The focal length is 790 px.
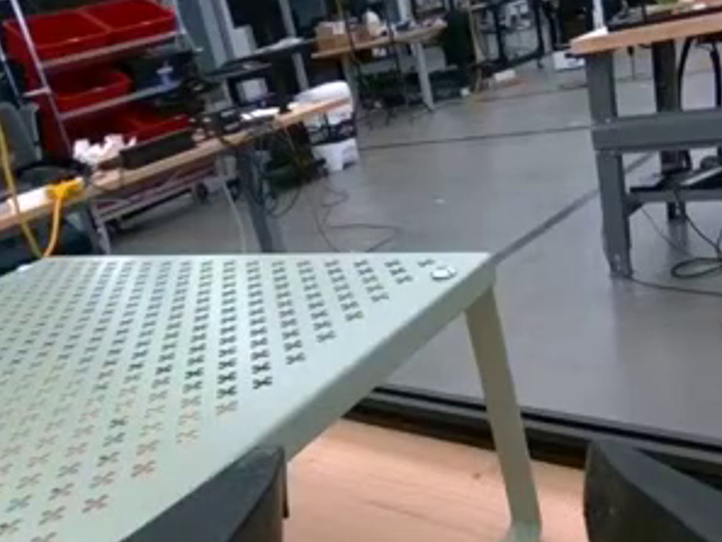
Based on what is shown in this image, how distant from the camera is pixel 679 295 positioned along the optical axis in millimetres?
2274

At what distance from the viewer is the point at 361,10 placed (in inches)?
184.54

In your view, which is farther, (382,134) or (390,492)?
(382,134)

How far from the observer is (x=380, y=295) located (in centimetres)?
28.4

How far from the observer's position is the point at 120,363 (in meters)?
0.29

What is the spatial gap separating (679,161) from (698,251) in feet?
1.01

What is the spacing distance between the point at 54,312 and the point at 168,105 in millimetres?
4136

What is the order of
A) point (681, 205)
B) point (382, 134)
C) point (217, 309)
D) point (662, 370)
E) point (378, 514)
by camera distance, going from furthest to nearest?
point (382, 134)
point (681, 205)
point (662, 370)
point (378, 514)
point (217, 309)

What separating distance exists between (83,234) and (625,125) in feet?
7.14

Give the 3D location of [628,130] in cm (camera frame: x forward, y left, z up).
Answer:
(218.7, -72.1, 37.6)

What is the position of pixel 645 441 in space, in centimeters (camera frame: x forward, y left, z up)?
(35.8, -13.0, -7.8)

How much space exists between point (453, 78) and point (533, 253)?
2.20 m

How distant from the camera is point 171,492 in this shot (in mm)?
197

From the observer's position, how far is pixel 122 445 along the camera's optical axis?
0.23 m

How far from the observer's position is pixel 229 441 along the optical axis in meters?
0.21

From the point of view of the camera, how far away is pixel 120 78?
4.28 m

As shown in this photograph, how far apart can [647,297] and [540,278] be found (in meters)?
0.43

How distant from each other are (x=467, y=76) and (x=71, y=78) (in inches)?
88.35

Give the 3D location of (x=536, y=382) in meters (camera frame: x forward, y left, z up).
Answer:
(2.013, -0.446, -0.288)

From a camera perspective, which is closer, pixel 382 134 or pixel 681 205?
pixel 681 205

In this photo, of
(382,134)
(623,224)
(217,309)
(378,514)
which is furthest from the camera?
(382,134)

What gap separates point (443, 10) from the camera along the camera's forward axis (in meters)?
4.72

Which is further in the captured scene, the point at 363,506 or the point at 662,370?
the point at 662,370
